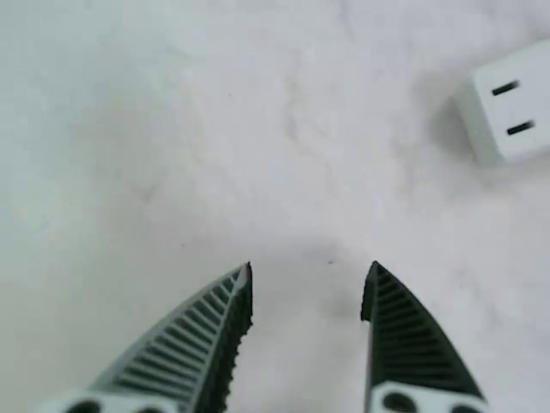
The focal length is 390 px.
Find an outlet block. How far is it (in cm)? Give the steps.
Position in the image: (511, 112)
Endpoints: (497, 59), (532, 155)
Span in the image = √((532 - 497)² + (155 - 59)²) = 102 px
Real span ≈ 3.0 cm
Depth = focal length × real span / span in the image = 390 × 3.0 / 102 = 11.5 cm
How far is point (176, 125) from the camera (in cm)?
16.0
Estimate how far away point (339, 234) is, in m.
0.142
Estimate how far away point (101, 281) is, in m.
0.172
